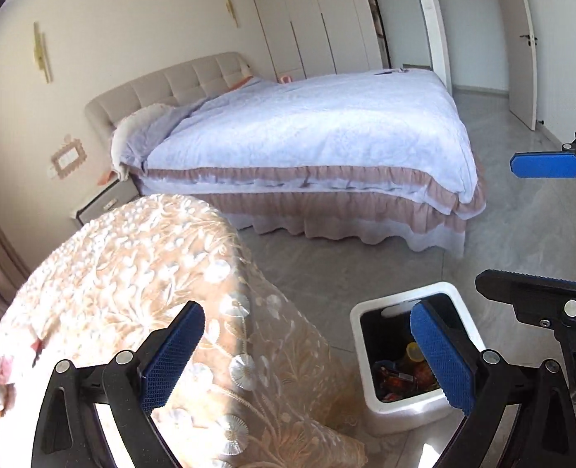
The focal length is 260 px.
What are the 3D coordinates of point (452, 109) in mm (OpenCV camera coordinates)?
(545, -422, 650)

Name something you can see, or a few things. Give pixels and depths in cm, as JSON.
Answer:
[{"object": "white square bin", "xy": [408, 407], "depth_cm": 26.4}]

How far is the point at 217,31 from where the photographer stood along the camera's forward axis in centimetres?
211.6

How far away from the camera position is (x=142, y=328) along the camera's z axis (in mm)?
188

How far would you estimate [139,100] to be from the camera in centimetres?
159.0

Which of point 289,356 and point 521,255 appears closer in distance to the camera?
point 289,356

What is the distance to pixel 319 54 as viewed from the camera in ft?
8.793

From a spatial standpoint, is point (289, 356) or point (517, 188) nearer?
point (289, 356)

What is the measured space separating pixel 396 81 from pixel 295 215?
0.874 m

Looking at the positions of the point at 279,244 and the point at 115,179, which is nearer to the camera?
the point at 279,244

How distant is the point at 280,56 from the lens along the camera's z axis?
2.914m

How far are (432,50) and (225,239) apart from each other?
10.584 feet

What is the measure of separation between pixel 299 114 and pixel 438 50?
8.586ft

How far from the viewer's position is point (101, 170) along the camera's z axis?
5.011ft

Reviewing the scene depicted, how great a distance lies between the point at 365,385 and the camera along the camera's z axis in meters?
0.314

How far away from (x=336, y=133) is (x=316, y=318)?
1.868 ft

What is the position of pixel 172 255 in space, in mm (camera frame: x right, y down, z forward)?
(-130, 23, 264)

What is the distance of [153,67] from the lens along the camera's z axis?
1.672m
